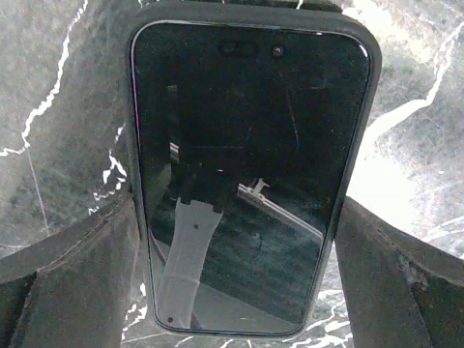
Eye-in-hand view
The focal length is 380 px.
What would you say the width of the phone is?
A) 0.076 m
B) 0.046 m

A) 0.076 m

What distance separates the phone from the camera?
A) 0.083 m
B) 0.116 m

B) 0.116 m

